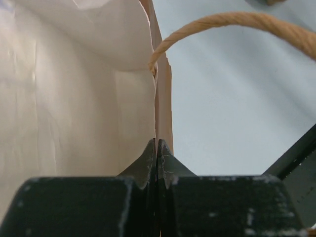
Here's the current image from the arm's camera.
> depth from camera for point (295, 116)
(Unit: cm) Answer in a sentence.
Looking through the camera, point (295, 116) is about 48.4 cm away.
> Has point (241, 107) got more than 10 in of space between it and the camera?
yes
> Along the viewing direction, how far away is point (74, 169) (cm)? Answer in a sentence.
The range from the camera to point (74, 169) is 32.5 cm.
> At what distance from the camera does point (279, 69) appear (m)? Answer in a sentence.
Along the camera's viewing axis, point (279, 69) is 0.498 m out.
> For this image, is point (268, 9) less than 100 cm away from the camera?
yes
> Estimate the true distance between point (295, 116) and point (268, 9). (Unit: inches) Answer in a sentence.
The vector from point (295, 116) to point (268, 9) has a length of 11.7 in.
